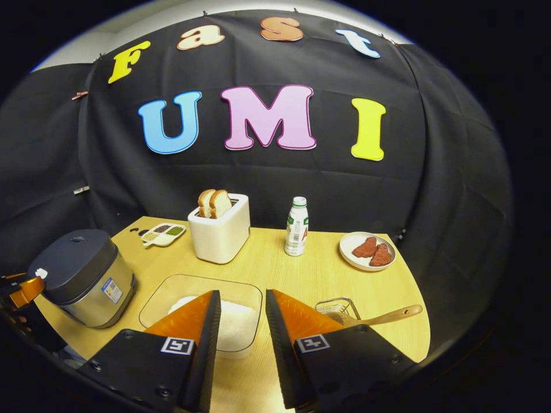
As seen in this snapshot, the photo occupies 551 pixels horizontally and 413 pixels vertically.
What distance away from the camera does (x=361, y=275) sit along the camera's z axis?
18.97 inches

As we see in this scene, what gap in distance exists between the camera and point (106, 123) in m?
0.556

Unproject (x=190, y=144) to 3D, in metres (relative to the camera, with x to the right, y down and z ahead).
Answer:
(-0.369, -0.324, 0.720)

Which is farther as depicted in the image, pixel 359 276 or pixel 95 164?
pixel 95 164

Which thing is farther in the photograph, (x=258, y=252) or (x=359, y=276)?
(x=258, y=252)

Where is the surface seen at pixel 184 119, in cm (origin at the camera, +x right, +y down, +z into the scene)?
(-38.5, -45.3, 66.9)

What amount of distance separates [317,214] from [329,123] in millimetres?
475

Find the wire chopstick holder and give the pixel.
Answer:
[337, 306]

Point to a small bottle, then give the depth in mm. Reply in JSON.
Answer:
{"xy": [297, 226], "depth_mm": 550}

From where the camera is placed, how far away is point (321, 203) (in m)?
0.841

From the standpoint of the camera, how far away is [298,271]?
0.521 metres

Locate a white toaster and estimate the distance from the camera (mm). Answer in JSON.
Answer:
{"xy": [219, 233], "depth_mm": 476}

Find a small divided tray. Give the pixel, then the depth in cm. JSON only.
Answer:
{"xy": [163, 233], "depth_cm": 62.2}

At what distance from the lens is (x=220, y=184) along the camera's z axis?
81.1 centimetres

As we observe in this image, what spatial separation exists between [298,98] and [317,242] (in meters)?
0.670

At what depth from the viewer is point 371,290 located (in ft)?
1.367

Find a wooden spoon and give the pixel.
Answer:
(386, 318)

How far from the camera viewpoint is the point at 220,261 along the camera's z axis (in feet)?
1.700

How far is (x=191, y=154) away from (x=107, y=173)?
0.496 m

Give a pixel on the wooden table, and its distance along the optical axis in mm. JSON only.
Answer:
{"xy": [297, 275], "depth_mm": 500}

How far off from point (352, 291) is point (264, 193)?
0.585m

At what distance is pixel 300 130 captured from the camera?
0.718 meters
